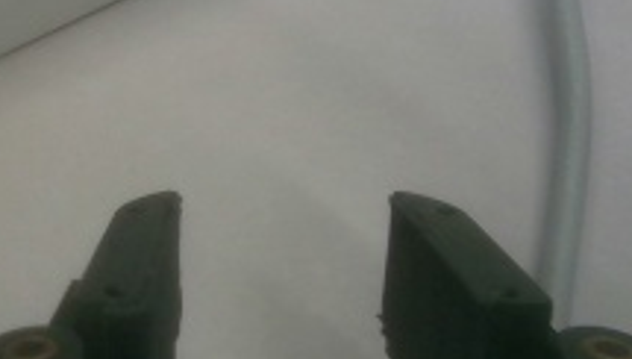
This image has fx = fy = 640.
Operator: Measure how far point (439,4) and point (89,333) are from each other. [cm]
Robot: 15.0 cm
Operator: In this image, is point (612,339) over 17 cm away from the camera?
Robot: no
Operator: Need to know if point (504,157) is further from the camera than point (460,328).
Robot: yes
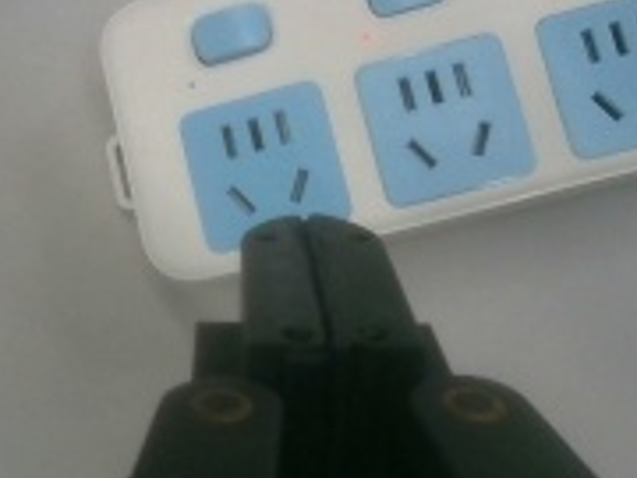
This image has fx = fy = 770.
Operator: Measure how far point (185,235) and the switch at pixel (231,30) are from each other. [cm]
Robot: 4.9 cm
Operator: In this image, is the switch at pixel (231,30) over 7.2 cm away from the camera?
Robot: yes
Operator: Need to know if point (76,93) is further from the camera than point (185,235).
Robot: yes
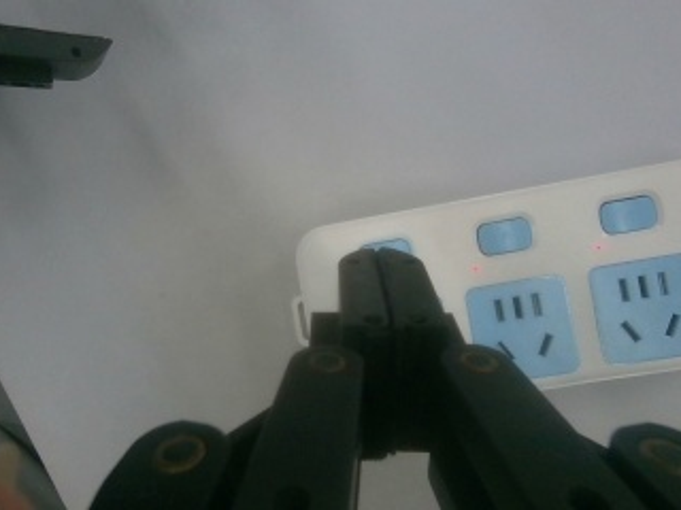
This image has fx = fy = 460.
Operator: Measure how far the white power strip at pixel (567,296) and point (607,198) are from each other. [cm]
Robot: 3.6 cm
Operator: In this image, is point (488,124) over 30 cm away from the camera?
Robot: no
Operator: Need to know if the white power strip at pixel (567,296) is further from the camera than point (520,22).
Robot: no
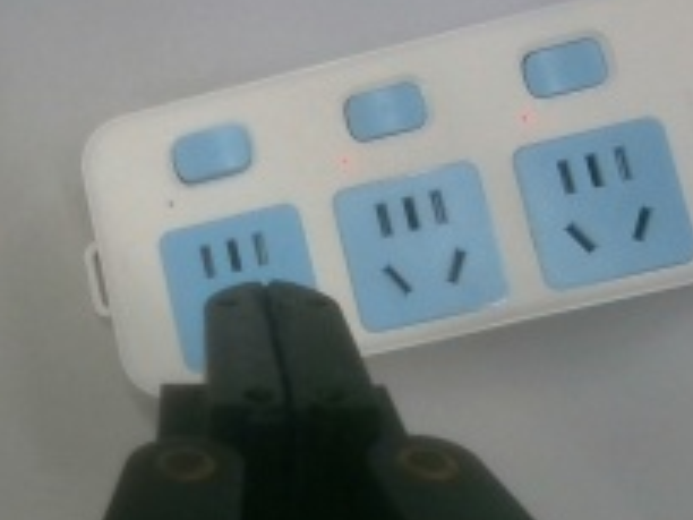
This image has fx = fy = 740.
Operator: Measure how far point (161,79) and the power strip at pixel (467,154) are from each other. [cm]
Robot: 8.7 cm
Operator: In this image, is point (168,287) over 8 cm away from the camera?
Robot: yes
